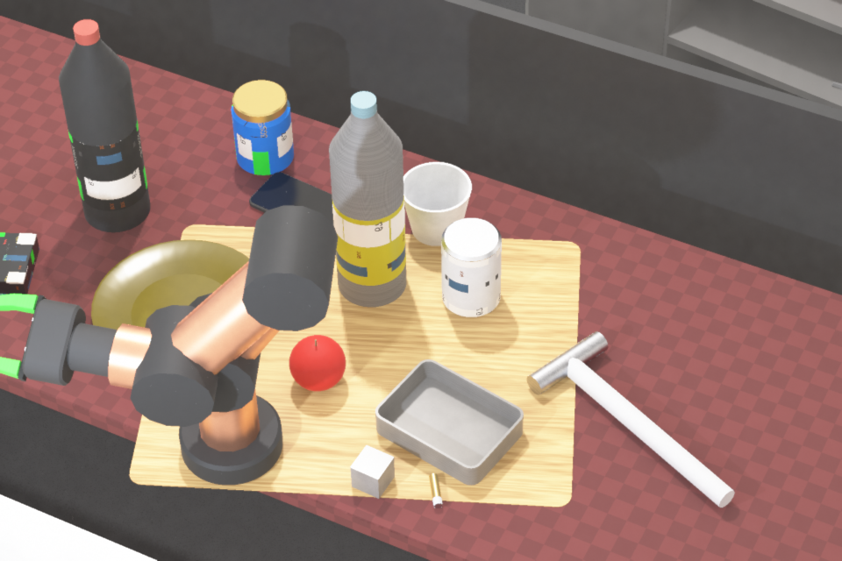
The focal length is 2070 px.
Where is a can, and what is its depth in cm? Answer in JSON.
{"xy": [471, 267], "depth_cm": 252.1}
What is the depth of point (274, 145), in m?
2.73
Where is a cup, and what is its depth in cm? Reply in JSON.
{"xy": [435, 199], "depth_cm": 270.7}
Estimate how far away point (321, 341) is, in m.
2.49
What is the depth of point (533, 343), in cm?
256.2
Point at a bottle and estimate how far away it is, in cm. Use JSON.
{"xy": [368, 206], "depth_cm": 247.6}
